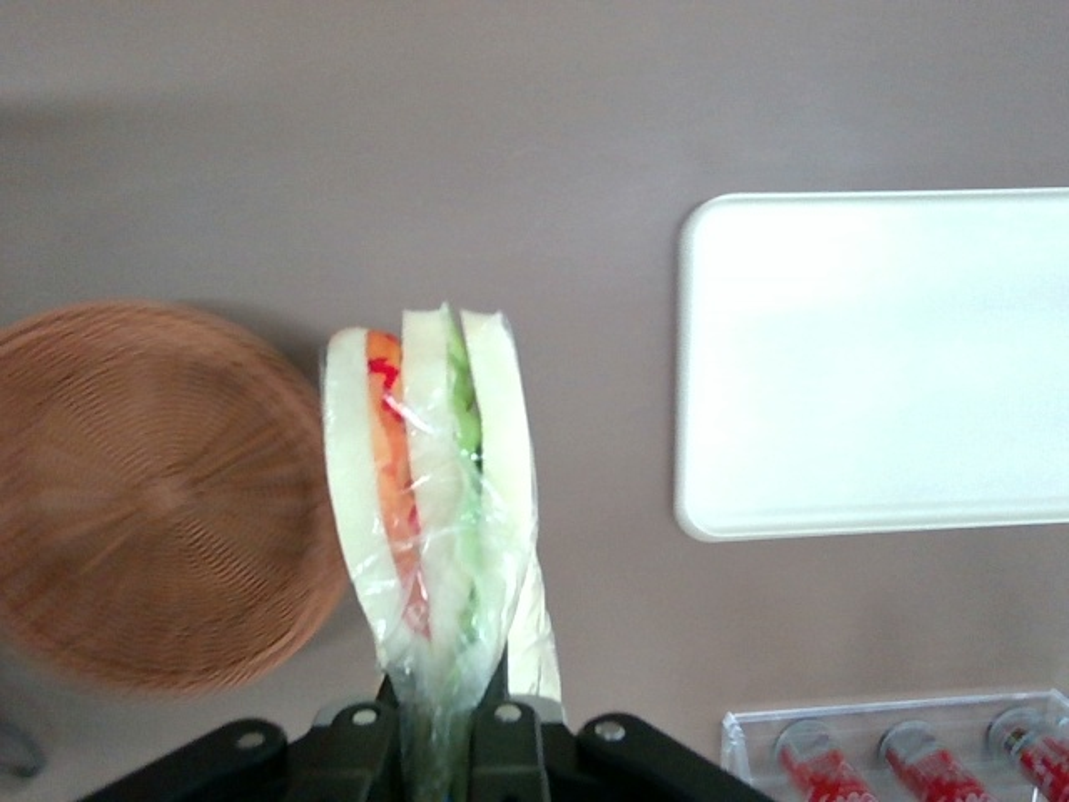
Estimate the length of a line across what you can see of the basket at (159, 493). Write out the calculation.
Real size ≈ 27.9 cm
Opposite edges: (173, 304), (173, 689)
Apparent size = 689 − 304 = 385 px
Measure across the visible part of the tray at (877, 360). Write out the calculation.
Real size ≈ 26.7 cm
Opposite edges: (868, 193), (875, 532)
Apparent size = √((875 − 868)² + (532 − 193)²) = 339 px
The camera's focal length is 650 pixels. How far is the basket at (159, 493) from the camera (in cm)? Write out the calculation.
Distance = focal length × real size / apparent size = 650 × 27.9 / 385 = 47.1 cm
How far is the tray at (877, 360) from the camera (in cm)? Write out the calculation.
Distance = focal length × real size / apparent size = 650 × 26.7 / 339 = 51.2 cm
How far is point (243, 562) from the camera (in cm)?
49.1
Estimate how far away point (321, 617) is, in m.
0.464
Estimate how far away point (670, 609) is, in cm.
54.0
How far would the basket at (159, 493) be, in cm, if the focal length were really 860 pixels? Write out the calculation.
Distance = focal length × real size / apparent size = 860 × 27.9 / 385 = 62.3 cm
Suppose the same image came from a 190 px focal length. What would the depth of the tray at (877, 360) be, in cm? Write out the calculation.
Distance = focal length × real size / apparent size = 190 × 26.7 / 339 = 15.0 cm
